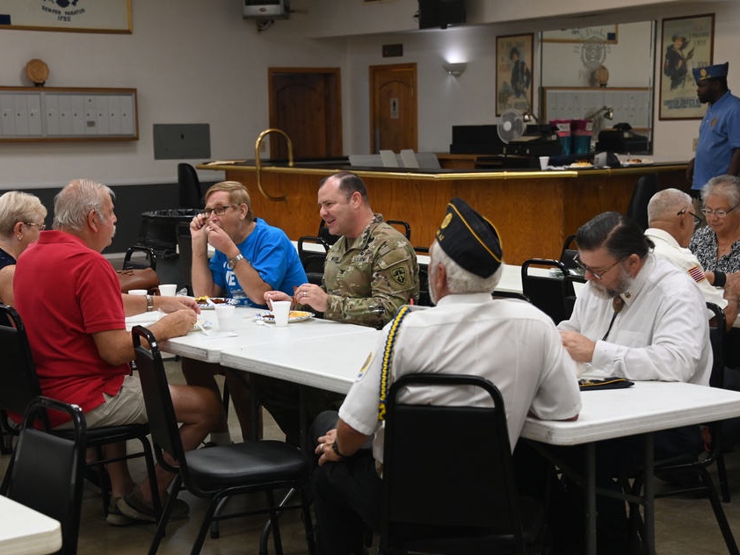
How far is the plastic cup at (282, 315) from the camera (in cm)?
380.9
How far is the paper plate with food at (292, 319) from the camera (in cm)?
392.3
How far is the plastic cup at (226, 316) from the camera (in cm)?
371.7
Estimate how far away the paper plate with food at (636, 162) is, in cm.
910.2
